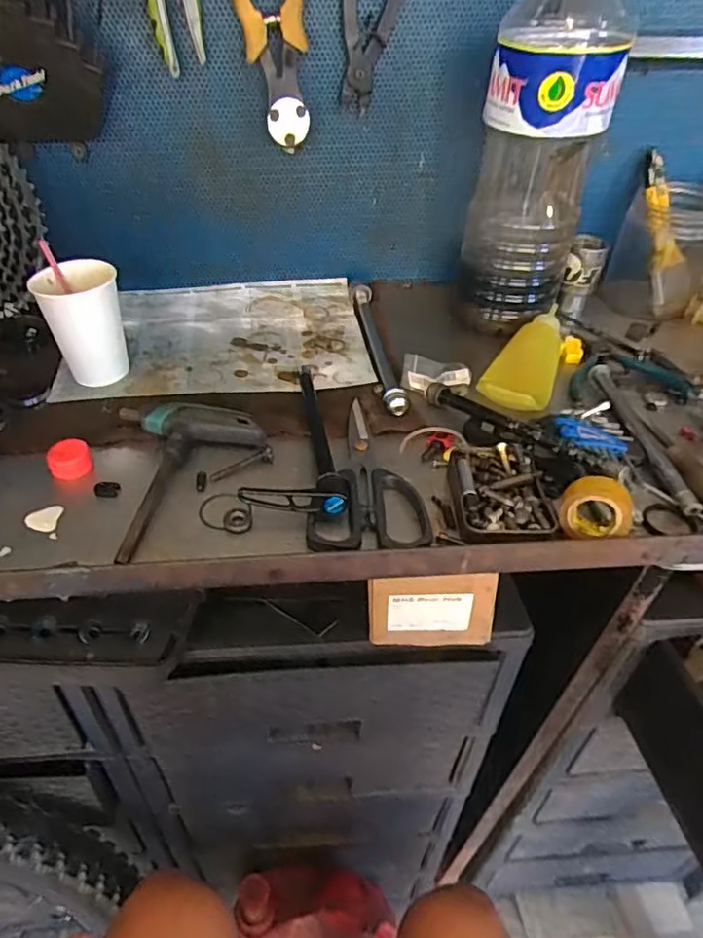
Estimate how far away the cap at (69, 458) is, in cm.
44.7
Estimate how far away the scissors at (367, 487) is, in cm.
43.9
